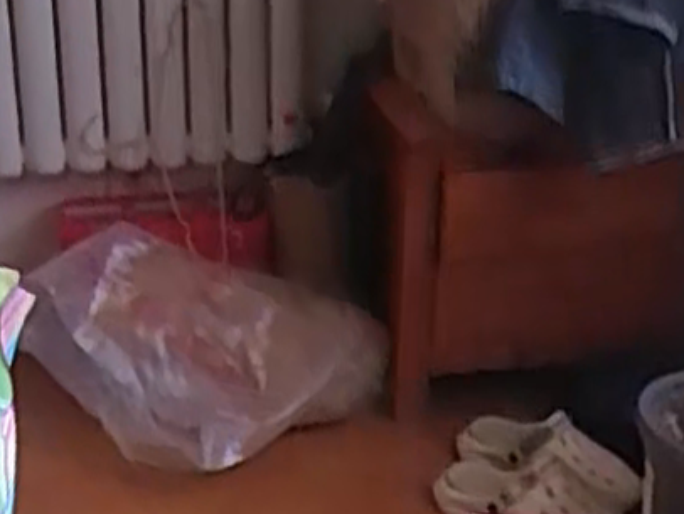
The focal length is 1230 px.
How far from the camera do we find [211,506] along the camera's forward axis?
5.678 feet

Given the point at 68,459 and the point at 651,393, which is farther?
the point at 68,459

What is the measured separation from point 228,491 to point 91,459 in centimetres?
19.7

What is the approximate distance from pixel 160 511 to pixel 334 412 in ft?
0.933

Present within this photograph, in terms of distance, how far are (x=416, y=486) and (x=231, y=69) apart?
672mm

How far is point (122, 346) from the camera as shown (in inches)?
69.46

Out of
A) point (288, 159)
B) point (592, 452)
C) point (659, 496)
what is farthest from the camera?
point (288, 159)

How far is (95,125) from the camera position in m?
1.852

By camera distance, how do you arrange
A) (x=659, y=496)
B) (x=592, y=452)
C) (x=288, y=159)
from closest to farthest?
(x=659, y=496) → (x=592, y=452) → (x=288, y=159)

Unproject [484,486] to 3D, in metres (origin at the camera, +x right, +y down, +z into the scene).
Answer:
(0.191, 0.308, 1.656)

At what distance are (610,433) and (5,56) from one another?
1039 millimetres

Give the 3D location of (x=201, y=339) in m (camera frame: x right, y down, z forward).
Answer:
(-0.205, 0.120, 1.787)

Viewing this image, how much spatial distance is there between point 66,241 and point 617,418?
0.843 m

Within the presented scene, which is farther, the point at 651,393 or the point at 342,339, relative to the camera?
the point at 342,339

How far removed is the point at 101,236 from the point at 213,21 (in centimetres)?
35.7

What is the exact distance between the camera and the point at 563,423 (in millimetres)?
1709

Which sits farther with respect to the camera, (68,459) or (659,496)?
(68,459)

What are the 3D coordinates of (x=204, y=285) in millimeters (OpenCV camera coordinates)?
(-204, 42, 1819)

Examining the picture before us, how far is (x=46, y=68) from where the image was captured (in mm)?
1836

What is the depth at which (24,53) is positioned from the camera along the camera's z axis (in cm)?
182.2

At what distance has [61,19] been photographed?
5.945 feet

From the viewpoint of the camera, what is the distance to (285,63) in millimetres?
1823

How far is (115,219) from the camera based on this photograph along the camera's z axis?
1835 millimetres
